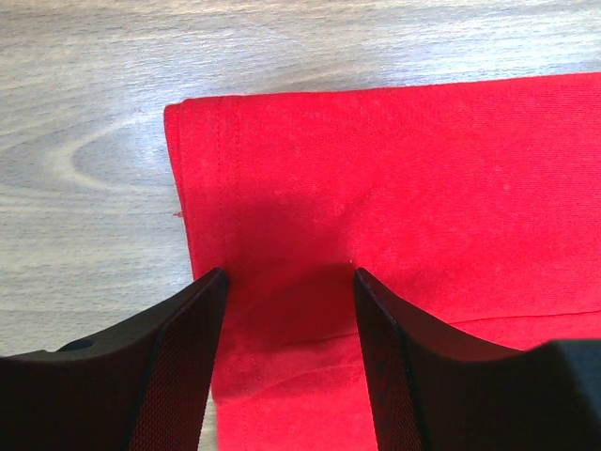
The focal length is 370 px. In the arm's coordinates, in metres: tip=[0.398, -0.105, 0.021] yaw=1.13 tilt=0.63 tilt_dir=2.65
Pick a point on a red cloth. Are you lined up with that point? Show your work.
Red cloth: at (455, 190)
Where the gripper would land if lowered vertically: (287, 275)
Offset right in the image: about 0.066 m
Offset up in the image: about 0.034 m
Image right, in the arm's axes = (cos(yaw), sin(yaw)) = (cos(1.13), sin(1.13)) = (0.427, 0.904)
Image up, in the arm's axes = (-sin(yaw), cos(yaw)) = (-0.904, 0.427)
Move = offset right * image right + offset up * image up = 0.066 * (0.427, 0.904) + 0.034 * (-0.904, 0.427) = (-0.003, 0.074) m
Goal = tip + move = (0.398, -0.105) + (-0.003, 0.074) = (0.395, -0.031) m
Length of the move = sqrt((-0.003)^2 + 0.074^2) = 0.074 m
Lined up (within 0.02 m)? 0.074 >= 0.02, so no
